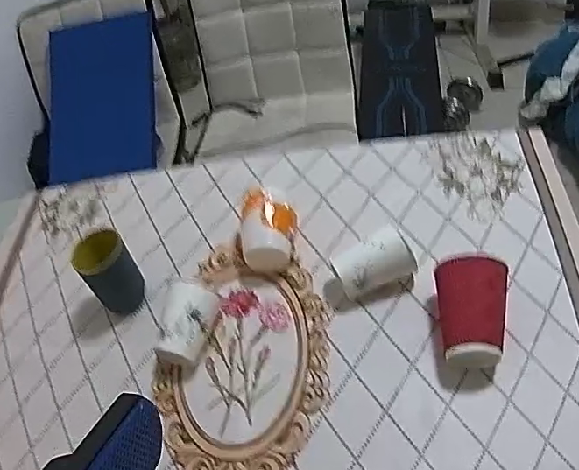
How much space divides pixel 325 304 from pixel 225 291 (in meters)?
0.137

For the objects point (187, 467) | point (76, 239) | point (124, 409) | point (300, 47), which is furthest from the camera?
point (300, 47)

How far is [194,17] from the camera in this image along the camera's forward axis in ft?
4.417

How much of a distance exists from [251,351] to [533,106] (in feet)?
5.138

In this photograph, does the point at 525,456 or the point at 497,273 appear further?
the point at 497,273

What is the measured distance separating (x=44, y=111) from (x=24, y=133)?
121mm

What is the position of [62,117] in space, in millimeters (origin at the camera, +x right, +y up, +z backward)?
(-614, 307, -1333)

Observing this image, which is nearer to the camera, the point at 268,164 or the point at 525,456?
the point at 525,456

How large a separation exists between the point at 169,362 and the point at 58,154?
0.891 meters

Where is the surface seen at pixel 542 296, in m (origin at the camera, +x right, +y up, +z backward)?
(0.315, -0.077, -0.622)

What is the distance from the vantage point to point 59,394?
65.7 centimetres

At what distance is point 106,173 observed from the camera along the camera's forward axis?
130.5cm

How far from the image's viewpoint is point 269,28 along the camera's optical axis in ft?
4.505

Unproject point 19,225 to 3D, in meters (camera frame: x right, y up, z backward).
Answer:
(-0.489, 0.019, -0.888)

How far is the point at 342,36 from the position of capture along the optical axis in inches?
54.04

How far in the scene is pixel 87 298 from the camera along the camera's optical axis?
2.469 feet

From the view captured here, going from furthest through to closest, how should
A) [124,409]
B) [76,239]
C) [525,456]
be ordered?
[76,239], [525,456], [124,409]

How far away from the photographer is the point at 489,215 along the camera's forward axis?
0.720 m

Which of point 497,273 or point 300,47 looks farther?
point 300,47

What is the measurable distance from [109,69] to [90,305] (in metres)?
0.794

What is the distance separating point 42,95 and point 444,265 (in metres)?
1.343

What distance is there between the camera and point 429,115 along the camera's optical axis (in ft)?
5.896

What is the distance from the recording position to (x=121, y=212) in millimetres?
857
